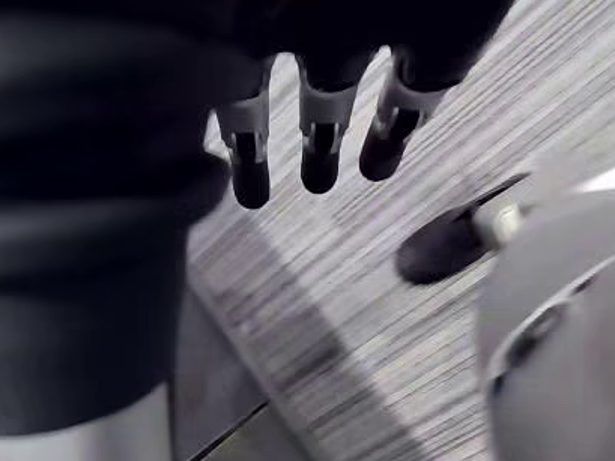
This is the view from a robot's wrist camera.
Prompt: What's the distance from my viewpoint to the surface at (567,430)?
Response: 103 mm

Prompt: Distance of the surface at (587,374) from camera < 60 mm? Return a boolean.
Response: false

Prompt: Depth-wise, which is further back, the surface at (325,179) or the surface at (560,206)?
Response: the surface at (560,206)

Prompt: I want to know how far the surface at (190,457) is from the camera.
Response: 264 mm

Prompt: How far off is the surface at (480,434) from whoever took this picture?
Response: 573 mm

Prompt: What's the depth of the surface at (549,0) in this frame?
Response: 586 mm

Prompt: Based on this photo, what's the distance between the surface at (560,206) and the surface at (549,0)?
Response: 458 mm

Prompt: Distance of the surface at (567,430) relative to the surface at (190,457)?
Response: 229 mm

